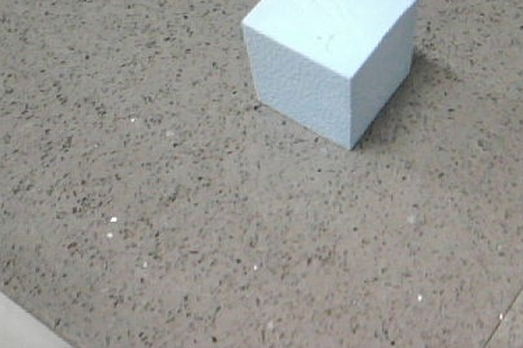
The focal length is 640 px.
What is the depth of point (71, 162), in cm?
33.1
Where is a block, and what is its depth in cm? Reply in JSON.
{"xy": [328, 34], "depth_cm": 28.5}
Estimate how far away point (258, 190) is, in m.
0.323
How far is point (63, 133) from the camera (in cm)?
33.8
